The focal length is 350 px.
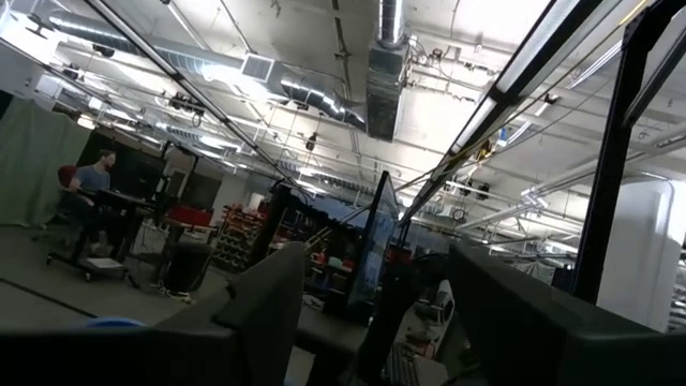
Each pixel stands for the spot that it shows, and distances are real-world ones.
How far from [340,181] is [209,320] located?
5173mm

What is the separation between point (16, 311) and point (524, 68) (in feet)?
11.639

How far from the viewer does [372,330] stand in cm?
69.0

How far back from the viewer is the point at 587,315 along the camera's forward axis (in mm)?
61

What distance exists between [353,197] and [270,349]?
5204 millimetres

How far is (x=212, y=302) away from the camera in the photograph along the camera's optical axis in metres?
0.065

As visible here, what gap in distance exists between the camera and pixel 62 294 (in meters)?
2.883

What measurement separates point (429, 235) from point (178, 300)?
11.265 feet

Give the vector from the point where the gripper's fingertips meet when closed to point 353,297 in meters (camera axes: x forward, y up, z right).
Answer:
(0.971, -0.296, 0.012)

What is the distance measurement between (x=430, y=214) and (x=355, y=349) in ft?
14.859

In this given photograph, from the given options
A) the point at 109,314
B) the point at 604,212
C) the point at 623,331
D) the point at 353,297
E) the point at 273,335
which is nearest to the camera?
the point at 623,331

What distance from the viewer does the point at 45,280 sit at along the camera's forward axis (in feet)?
9.987

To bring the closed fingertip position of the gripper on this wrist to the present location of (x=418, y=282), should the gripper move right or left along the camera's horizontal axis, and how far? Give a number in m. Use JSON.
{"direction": "right", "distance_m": 0.128}

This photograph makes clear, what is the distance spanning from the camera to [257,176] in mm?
5302

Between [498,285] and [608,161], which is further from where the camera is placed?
[608,161]

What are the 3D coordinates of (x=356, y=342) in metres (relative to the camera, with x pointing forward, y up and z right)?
(1.014, -0.429, 0.030)

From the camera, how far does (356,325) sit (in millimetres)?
1202

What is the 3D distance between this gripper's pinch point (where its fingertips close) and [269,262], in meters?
0.036

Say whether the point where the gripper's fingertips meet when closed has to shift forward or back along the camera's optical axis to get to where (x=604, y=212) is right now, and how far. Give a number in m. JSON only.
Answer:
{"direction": "forward", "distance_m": 0.490}

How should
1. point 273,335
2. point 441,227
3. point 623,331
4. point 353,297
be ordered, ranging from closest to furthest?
1. point 623,331
2. point 273,335
3. point 353,297
4. point 441,227

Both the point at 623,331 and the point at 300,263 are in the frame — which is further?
the point at 300,263

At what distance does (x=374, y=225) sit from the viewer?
105.0cm

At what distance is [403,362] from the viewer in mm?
1123

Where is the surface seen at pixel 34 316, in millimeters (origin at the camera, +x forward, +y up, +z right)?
(2409, -846, -2183)

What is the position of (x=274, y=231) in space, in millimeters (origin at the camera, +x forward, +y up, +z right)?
(1119, -112, -229)

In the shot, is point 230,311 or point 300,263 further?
point 300,263

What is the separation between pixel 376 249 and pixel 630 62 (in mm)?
799
